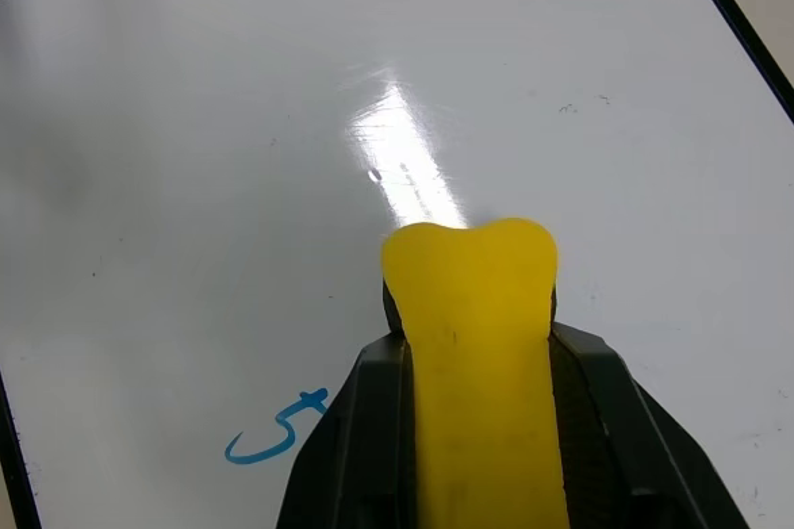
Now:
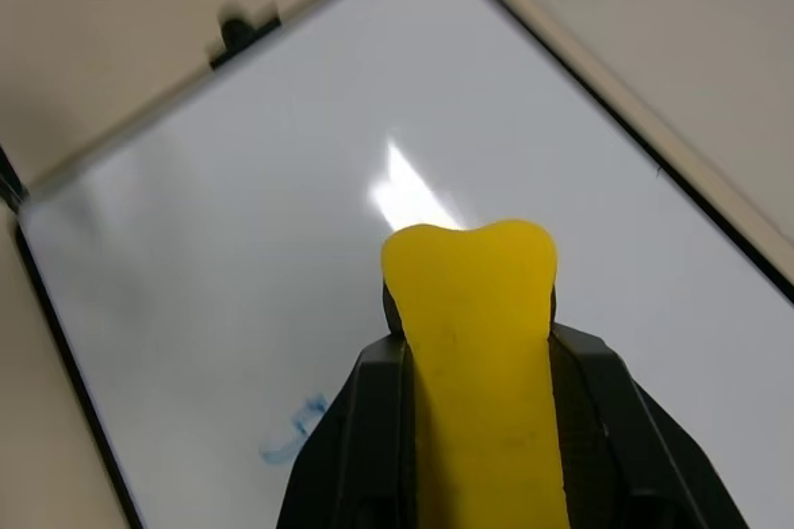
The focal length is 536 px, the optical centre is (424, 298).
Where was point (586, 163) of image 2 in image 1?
[713, 146]
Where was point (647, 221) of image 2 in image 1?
[774, 238]
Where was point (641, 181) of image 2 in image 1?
[776, 186]
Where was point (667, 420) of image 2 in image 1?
on the gripper
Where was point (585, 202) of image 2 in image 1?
[703, 197]
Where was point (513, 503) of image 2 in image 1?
moved
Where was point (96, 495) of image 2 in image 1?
out of view
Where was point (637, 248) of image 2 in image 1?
[757, 270]
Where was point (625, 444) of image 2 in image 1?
on the gripper
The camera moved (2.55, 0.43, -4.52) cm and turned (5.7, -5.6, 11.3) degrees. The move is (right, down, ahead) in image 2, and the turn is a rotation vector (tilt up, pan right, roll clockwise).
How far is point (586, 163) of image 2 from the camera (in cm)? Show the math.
In image 1: (713, 146)
Lens distortion: small
Without the rotation = (713, 146) rotated by (-5.7, 5.6, -11.3) degrees = (742, 135)
Parallax in x = 742 − 586 = 156 px
Pixels from centre = 742 − 424 = 318 px
Depth = (focal length × move right − pixels from centre × move ahead) / parallax = (536 × 2.55 − 318 × (-4.52)) / 156 = (1366.8 − (-1437.36)) / 156 = 2804.16 / 156 = 18.0 cm
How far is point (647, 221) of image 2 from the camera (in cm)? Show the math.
In image 1: (774, 238)
Lens distortion: small
Without the rotation = (774, 238) rotated by (-5.7, 5.6, -11.3) degrees = (834, 212)
Parallax in x = 834 − 647 = 187 px
Pixels from centre = 834 − 424 = 410 px
Depth = (focal length × move right − pixels from centre × move ahead) / parallax = (536 × 2.55 − 410 × (-4.52)) / 187 = (1366.8 − (-1853.2)) / 187 = 3220 / 187 = 17.2 cm
